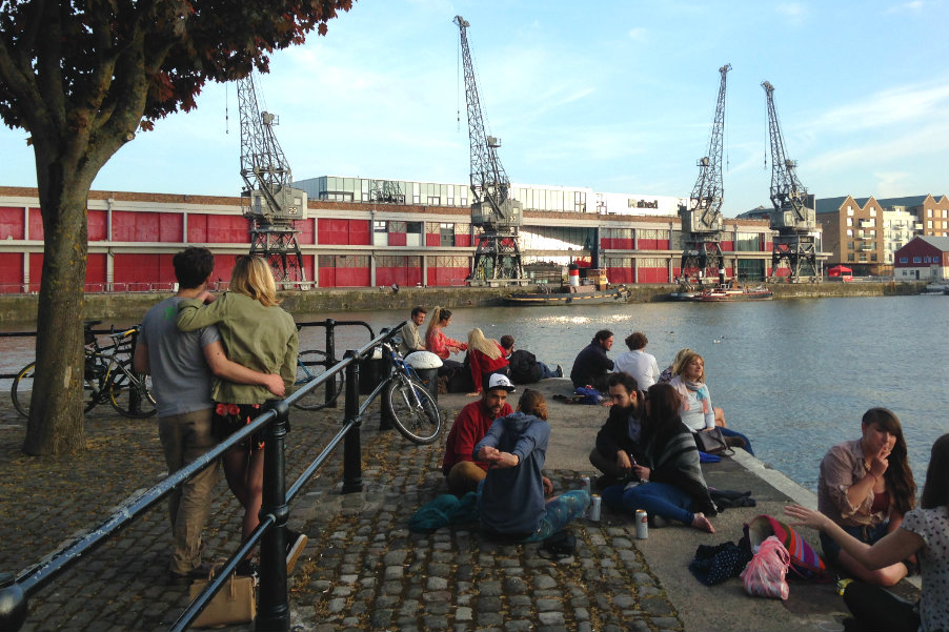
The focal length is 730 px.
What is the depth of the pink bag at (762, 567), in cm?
419.9
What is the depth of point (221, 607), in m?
3.713
